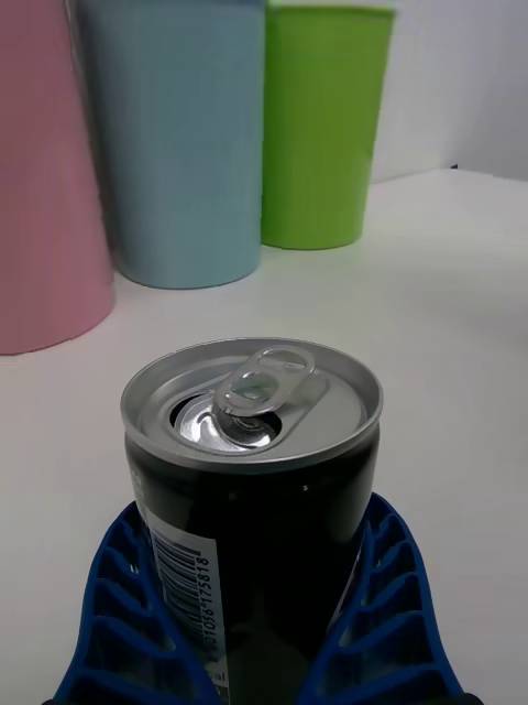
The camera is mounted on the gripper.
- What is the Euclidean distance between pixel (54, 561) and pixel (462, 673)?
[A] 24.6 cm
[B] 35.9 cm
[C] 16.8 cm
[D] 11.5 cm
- C
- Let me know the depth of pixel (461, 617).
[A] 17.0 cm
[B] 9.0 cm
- A
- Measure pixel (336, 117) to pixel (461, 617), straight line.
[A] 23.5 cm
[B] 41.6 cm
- B
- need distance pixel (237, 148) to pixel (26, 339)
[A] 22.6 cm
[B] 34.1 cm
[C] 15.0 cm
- A
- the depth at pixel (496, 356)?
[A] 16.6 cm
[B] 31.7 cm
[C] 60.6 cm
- B
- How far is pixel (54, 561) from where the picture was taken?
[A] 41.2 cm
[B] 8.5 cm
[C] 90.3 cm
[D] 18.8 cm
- D
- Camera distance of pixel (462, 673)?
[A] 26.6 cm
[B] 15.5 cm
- B
